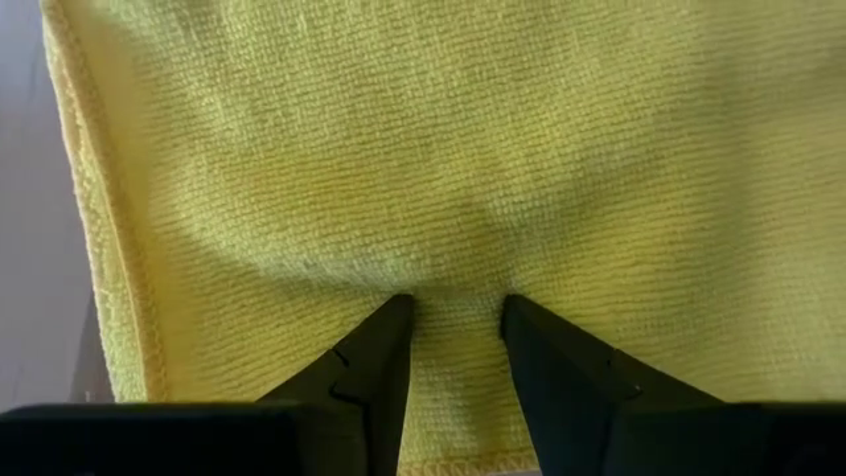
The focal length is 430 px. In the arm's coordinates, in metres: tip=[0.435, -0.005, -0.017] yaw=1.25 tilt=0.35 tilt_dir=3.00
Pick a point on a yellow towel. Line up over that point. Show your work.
Yellow towel: at (574, 152)
Where the gripper would land: (465, 316)
Gap right in the image ≈ 0.025 m
Gap up in the image ≈ 0.039 m
Image right, in the arm's axes = (cos(yaw), sin(yaw)) = (cos(1.25), sin(1.25)) = (0.315, 0.949)
Image up, in the arm's axes = (-sin(yaw), cos(yaw)) = (-0.949, 0.315)
Move = gap right · image right + gap up · image up = 0.025 · (0.315, 0.949) + 0.039 · (-0.949, 0.315) = (-0.029, 0.036) m
New position = tip + move = (0.435, -0.005) + (-0.029, 0.036) = (0.406, 0.031) m
Distance to move = √((-0.029)² + 0.036²) = 0.046 m
Lined up before the move (within 0.02 m)? 0.046 ≥ 0.02, so no
